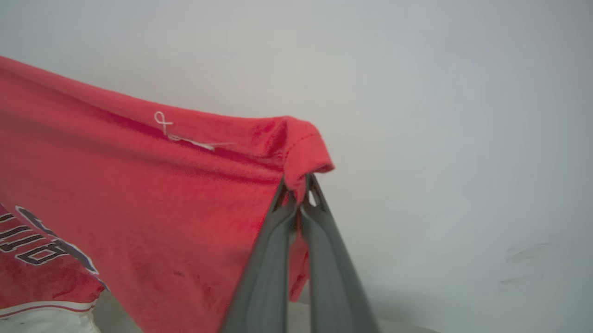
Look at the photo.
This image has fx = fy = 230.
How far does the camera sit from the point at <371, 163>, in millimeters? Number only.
389
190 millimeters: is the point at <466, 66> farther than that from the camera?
Yes.
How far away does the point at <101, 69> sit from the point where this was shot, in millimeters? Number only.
372
